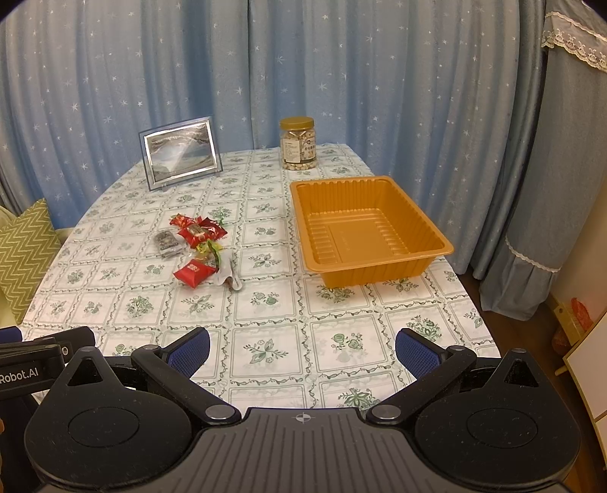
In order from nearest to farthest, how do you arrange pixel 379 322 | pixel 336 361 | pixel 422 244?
pixel 336 361 → pixel 379 322 → pixel 422 244

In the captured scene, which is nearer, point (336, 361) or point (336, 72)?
point (336, 361)

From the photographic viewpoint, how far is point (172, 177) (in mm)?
708

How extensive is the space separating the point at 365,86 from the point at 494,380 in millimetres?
1105

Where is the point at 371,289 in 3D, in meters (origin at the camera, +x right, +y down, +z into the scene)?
(0.100, 0.039, 0.404)

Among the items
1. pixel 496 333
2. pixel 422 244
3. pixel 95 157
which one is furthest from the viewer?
pixel 496 333

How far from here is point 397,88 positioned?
2.939 ft

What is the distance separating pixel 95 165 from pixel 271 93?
2.542ft

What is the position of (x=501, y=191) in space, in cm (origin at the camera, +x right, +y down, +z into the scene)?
(98.4, -35.3, 112.0)

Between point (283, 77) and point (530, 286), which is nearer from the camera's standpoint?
point (283, 77)

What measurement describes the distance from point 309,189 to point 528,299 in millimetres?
1312

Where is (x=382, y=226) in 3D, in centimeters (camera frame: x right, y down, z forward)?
(15.6, -7.0, 53.5)

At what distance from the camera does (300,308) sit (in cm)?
38.4

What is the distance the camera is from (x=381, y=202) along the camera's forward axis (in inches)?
22.55

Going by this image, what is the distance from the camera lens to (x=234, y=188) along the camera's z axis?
0.684 meters

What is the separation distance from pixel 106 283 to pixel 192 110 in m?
0.747

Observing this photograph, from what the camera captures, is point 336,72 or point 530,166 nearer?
point 336,72

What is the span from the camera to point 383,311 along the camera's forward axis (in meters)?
0.371

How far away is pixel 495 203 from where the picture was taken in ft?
3.863

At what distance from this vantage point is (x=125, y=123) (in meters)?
0.819

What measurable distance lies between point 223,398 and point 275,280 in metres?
0.199

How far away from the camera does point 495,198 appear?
1168 millimetres
